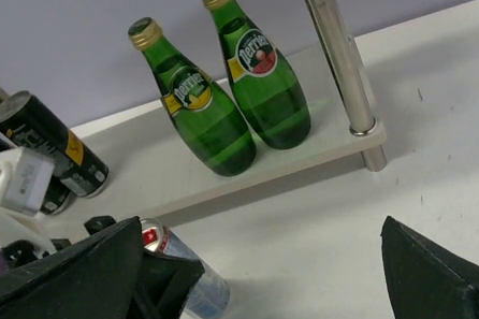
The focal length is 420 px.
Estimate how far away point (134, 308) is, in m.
0.290
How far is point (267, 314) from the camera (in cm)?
43.1
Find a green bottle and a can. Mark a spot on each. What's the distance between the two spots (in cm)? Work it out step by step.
Green bottle: pixel (207, 120), depth ≈ 41.9 cm
Can: pixel (22, 118), depth ≈ 46.7 cm
Difference in the image plane ≈ 21.6 cm
Depth difference = 46.7 − 41.9 = 4.8 cm
Distance = √(difference in the image plane² + depth difference²) = √(21.6² + 4.8²) = 22.1 cm
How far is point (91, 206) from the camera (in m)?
0.550
